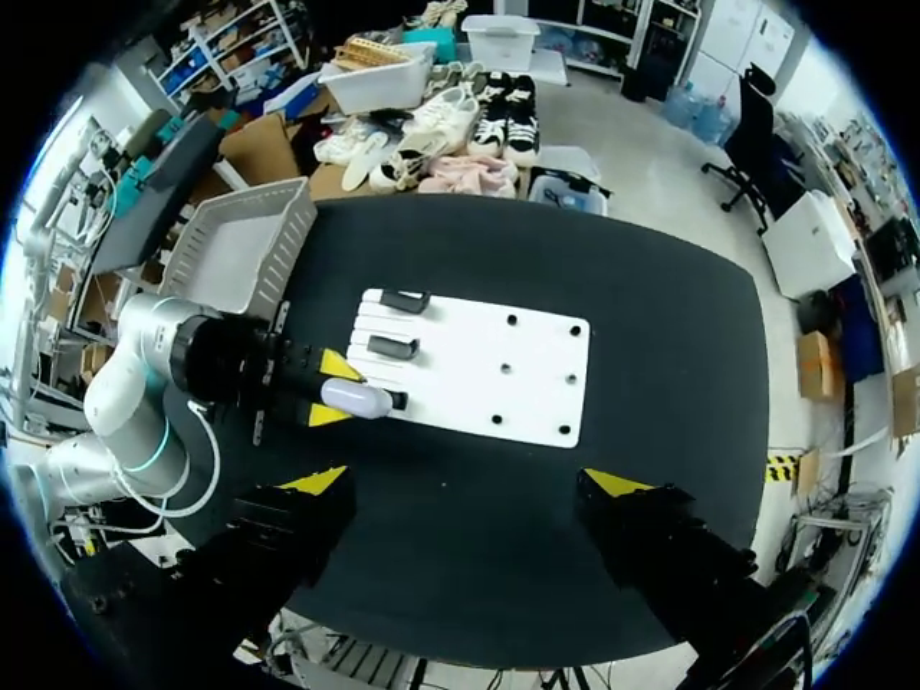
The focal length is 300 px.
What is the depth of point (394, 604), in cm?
30.1
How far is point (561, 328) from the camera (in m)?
0.363
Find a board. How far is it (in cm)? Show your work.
Pixel: (489, 368)
Edges: (348, 348), (586, 385)
Apparent size = √((586 − 348)² + (385 − 348)²) = 241 px
True size ≈ 30.1 cm
Depth = focal length × true size / apparent size = 300 × 30.1 / 241 = 37.5 cm
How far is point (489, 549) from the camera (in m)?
0.316
